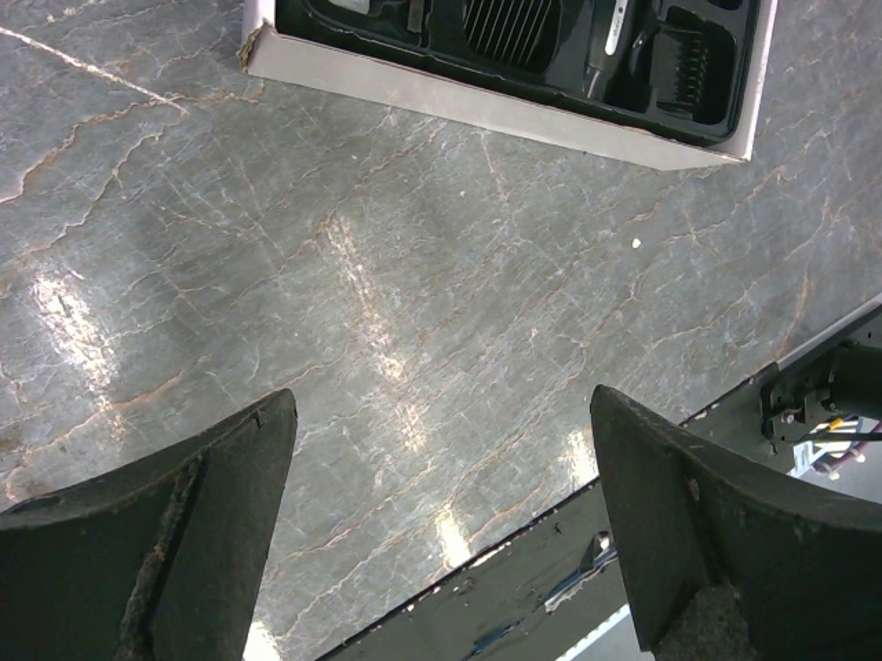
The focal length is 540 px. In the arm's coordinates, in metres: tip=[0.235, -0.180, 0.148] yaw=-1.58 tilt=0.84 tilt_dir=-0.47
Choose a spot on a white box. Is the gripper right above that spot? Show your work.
White box: at (277, 55)
Spot straight below the gripper: (322, 332)
Gap right in the picture ≈ -0.023 m
Gap up in the picture ≈ 0.118 m
Picture right, in the arm's axes = (cos(yaw), sin(yaw)) = (cos(-1.58), sin(-1.58)) = (-0.009, -1.000)
Picture up, in the arm's axes = (-sin(yaw), cos(yaw)) = (1.000, -0.009)
Move = gap right × picture right + gap up × picture up = -0.023 × (-0.009, -1.000) + 0.118 × (1.000, -0.009) = (0.118, 0.022) m
New position = tip + move = (0.235, -0.180) + (0.118, 0.022) = (0.353, -0.158) m
Distance to move = √(0.118² + 0.022²) = 0.120 m
Lined up (within 0.02 m)? 0.120 ≥ 0.02, so no
